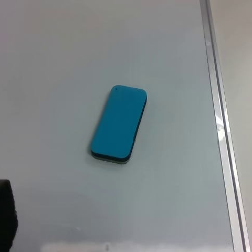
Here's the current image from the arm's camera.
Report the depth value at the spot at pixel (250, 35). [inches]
Approximately 21.2 in.
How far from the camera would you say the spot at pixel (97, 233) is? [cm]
The spot at pixel (97, 233) sits about 35.6 cm away.
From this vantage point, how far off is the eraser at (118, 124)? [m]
It's 0.406 m away.
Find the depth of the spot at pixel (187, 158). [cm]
40.7 cm or so.
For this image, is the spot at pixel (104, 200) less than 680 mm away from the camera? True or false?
true
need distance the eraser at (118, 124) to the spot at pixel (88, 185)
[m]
About 0.083 m.
